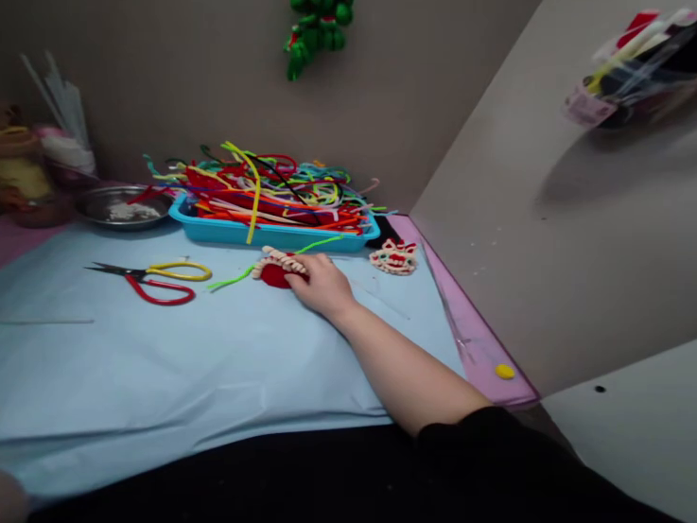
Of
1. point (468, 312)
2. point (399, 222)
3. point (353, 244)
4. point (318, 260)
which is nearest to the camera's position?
point (318, 260)

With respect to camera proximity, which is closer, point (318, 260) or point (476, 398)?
point (476, 398)

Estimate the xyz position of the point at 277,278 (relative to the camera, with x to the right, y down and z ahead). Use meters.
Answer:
(-0.108, 0.035, 0.448)

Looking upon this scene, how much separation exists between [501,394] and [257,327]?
0.344 meters

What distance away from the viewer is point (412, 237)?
2.315ft

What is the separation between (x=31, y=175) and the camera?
399mm

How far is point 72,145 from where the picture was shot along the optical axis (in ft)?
1.565

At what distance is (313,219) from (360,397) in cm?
38.2

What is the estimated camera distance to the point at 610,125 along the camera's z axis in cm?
31.8

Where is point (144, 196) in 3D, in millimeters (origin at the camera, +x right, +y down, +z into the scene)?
(-374, -159, 531)

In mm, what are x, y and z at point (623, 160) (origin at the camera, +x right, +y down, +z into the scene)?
(307, -151, 349)

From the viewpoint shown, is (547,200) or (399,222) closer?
(547,200)

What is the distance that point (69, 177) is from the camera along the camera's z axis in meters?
0.528

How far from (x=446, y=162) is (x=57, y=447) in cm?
80.5

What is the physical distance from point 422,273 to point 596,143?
1.139 ft

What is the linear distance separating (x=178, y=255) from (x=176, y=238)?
0.063 meters

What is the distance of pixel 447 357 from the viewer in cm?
43.1

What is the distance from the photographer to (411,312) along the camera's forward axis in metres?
0.491

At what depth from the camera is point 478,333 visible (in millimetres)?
493

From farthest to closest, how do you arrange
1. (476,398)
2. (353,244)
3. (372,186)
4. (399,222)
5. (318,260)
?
(399,222)
(372,186)
(353,244)
(318,260)
(476,398)

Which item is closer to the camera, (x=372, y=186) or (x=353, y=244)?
(x=353, y=244)

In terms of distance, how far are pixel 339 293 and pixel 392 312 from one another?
0.123 m

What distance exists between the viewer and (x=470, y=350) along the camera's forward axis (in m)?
0.457
